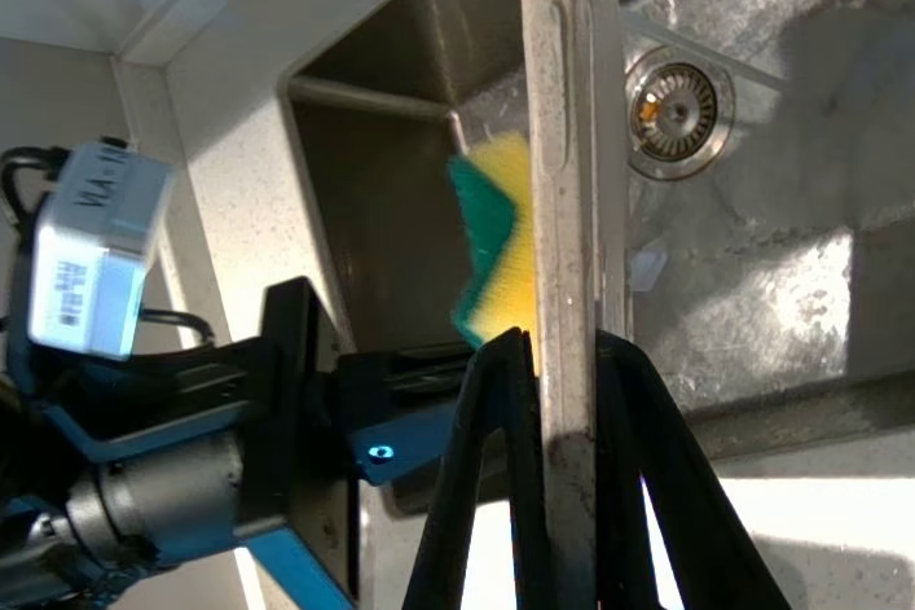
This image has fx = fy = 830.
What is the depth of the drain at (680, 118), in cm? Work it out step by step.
Actual span ≈ 10.5 cm
Edge pixels: (680, 55), (680, 178)
Span in pixels = 178 − 55 = 123 px
Depth = focal length × actual span / span in pixels = 830 × 10.5 / 123 = 70.9 cm
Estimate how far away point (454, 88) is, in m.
0.79
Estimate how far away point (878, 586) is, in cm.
46.7
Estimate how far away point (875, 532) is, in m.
0.47
